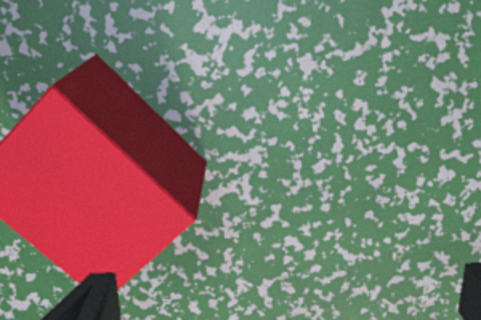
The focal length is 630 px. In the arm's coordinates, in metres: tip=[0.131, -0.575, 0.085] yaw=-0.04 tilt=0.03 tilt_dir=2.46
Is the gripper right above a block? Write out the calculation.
Block: at (93, 176)
Spot straight below the gripper: (269, 125)
Offset right in the image ≈ -0.051 m
Offset up in the image ≈ 0.000 m
Image right, in the arm's axes = (cos(yaw), sin(yaw)) = (cos(-0.04), sin(-0.04)) = (0.999, -0.040)
Image up, in the arm's axes = (-sin(yaw), cos(yaw)) = (0.040, 0.999)
Move = offset right × image right + offset up × image up = -0.051 × (0.999, -0.040) + 0.000 × (0.040, 0.999) = (-0.051, 0.002) m
Target = tip + move = (0.131, -0.575) + (-0.051, 0.002) = (0.080, -0.573) m
Length of the move = √((-0.051)² + 0.002²) = 0.051 m
Lined up (within 0.02 m)? 0.051 ≥ 0.02, so no
